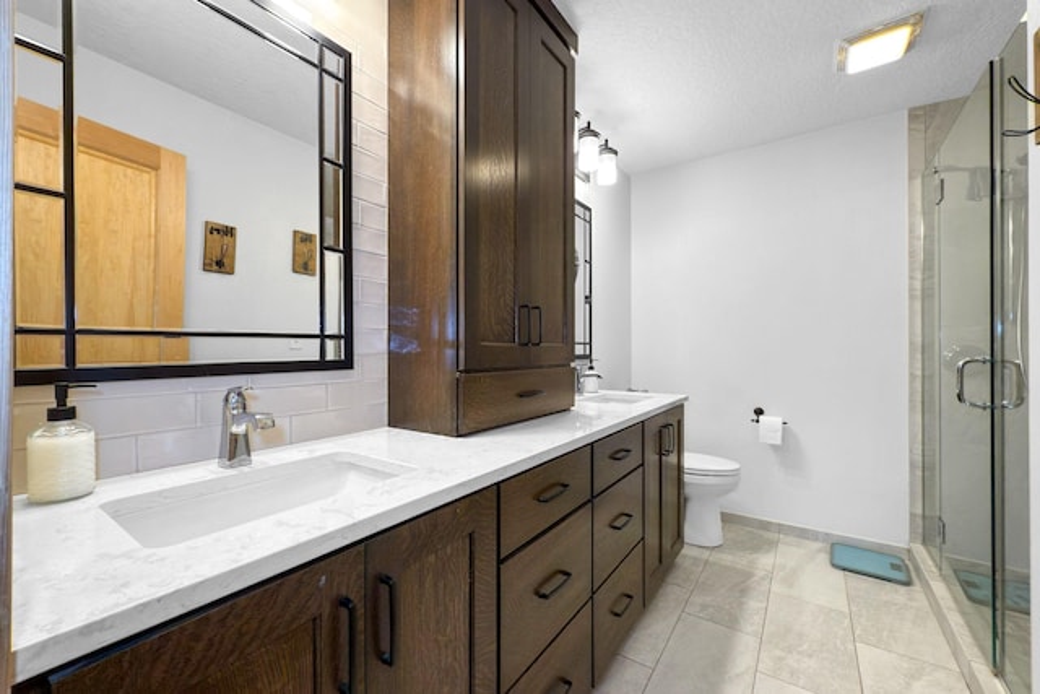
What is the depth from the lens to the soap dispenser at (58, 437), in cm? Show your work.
Edge pixels: (61, 382), (61, 502)
True span parallel to the image plane ≈ 20.1 cm
Span in the image = 502 - 382 = 120 px
Focal length ≈ 440 px
Distance = focal length × true span / span in the image = 440 × 20.1 / 120 = 73.7 cm
